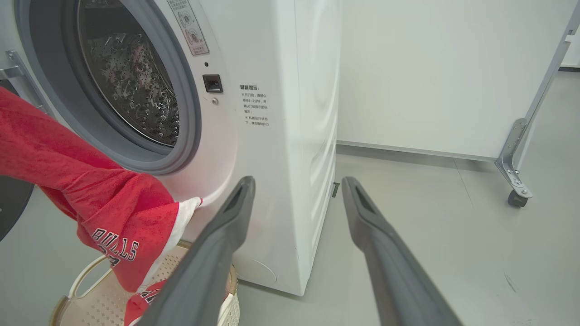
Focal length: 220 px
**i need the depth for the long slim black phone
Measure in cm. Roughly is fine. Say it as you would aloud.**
Not in the image

**Compute the depth of the point at 176,169 in camera coordinates. Measure in cm. Roughly is fine. Say it as you would aloud.**
Thirty-seven centimetres

**How far is the point at 422,18 from me, looking through this camera? Measure in cm. Roughly is fine. Say it as you would aloud.**
Sixty-one centimetres

**Locate a wheeled metal frame leg with one point.**
516,180

